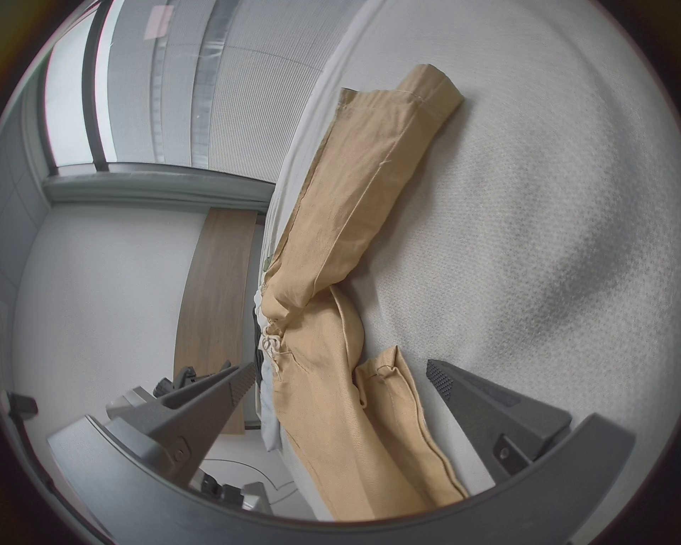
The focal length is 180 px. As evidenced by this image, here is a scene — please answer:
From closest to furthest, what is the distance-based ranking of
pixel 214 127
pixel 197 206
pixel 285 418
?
pixel 285 418 < pixel 214 127 < pixel 197 206

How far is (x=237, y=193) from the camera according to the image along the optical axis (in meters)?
1.151

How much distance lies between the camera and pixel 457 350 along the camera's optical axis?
6.4cm

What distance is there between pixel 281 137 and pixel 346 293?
126.3 cm

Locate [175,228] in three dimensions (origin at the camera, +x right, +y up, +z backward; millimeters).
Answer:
(-1253, 340, -1085)

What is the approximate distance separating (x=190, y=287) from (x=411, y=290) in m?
1.279

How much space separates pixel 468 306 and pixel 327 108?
0.412m

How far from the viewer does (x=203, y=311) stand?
915mm

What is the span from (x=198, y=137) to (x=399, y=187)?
1.484 metres

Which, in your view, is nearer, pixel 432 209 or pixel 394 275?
pixel 432 209

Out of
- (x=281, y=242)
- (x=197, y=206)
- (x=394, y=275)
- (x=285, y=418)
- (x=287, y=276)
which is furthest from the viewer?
(x=197, y=206)

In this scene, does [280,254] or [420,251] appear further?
[280,254]

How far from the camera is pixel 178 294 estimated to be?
3.026ft

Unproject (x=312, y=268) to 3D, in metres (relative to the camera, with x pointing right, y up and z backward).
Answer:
(-0.019, 0.004, -0.125)

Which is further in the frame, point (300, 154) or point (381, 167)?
point (300, 154)

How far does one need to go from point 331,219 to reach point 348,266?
0.030 m

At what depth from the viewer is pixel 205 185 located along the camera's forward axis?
1.020 meters

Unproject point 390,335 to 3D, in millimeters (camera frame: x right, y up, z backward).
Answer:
(28, -35, -99)

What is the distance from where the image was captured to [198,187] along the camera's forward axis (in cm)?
100.6

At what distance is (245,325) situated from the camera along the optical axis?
1.002 metres

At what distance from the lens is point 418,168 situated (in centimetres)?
8.6

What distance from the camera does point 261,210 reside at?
1.354m

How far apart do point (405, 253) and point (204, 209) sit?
64.30 inches
